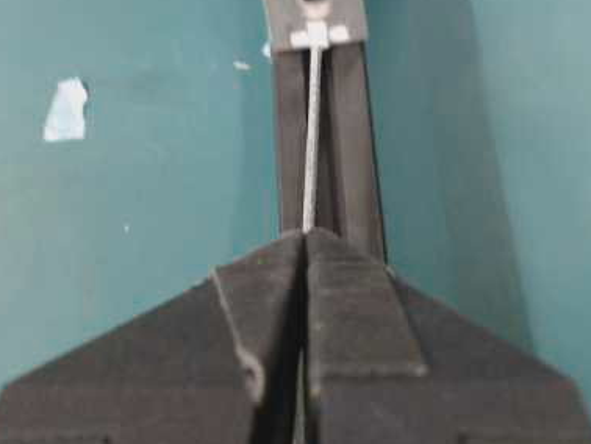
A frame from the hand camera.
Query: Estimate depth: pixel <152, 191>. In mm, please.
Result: 249 millimeters.
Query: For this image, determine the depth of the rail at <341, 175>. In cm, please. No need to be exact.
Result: 20 centimeters.
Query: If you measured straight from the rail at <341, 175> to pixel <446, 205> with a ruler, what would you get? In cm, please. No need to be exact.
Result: 4 centimeters.
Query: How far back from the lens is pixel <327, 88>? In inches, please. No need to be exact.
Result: 8 inches.
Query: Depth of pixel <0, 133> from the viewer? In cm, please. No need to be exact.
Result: 26 centimeters.
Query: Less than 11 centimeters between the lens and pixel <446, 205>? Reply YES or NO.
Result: NO.
